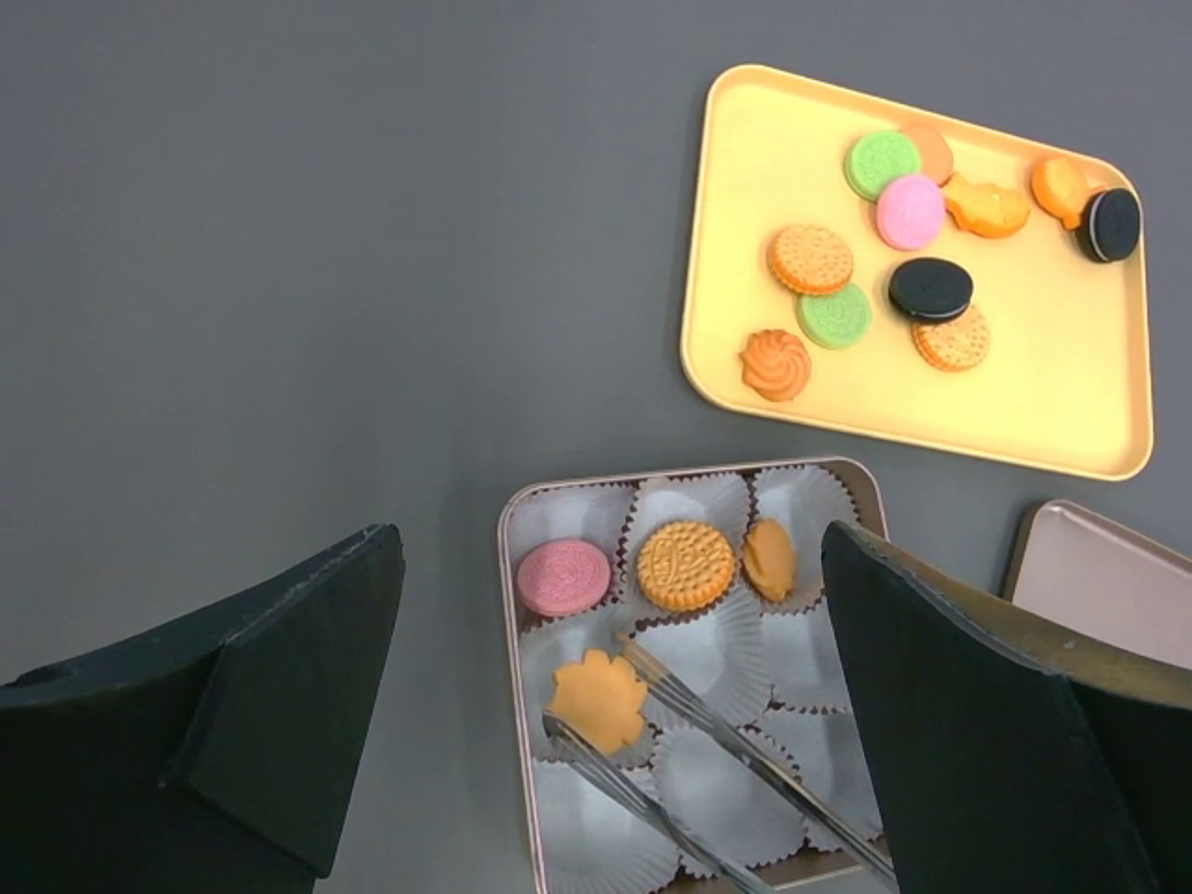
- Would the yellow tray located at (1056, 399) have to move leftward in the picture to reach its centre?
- Yes
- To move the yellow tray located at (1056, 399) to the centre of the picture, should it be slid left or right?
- Left
